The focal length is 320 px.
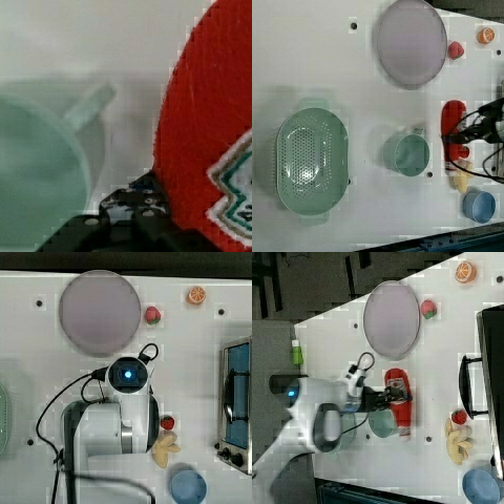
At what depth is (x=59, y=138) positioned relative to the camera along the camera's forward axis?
0.817 feet

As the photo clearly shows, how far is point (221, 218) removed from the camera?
124 millimetres

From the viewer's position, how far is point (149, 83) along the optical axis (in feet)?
0.789

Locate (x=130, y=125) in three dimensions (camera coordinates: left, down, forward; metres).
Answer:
(-0.004, 0.000, 0.244)

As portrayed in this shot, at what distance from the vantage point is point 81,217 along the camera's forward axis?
10.9 cm

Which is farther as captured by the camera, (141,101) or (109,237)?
(141,101)

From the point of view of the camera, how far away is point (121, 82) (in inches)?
9.55

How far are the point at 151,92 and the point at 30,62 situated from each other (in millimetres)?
93

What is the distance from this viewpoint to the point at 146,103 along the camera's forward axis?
0.242 metres

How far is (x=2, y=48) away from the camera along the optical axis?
0.814ft

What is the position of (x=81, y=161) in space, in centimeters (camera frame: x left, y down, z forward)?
(3.3, 2.6, 24.8)

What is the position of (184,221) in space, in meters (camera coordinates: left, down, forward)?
(-0.023, 0.038, 0.128)

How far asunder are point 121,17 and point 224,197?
0.167 metres

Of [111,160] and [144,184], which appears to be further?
[111,160]

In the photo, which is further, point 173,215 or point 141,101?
point 141,101

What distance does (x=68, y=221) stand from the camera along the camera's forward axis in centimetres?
10.7

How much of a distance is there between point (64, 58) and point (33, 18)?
3.7 cm

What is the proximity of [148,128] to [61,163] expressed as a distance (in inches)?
2.82

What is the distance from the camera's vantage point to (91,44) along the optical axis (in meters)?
0.244

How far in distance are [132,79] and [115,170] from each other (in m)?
0.070

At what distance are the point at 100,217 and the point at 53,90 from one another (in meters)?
0.158
